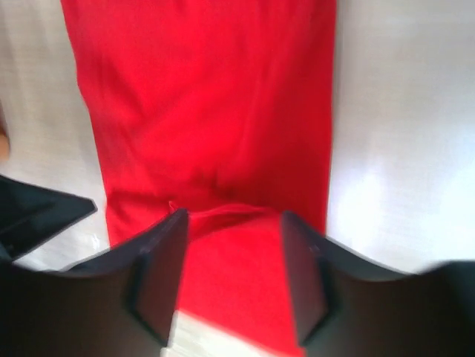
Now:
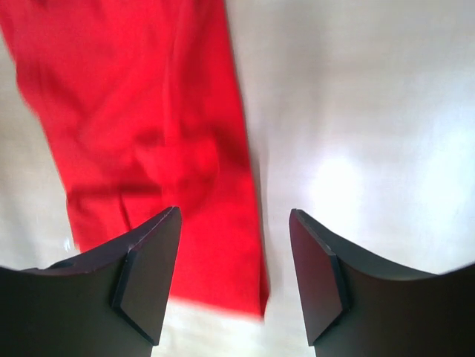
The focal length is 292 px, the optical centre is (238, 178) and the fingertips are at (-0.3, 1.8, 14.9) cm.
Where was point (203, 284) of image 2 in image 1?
[246, 312]
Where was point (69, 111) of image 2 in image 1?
[126, 109]
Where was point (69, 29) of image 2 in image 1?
[142, 22]
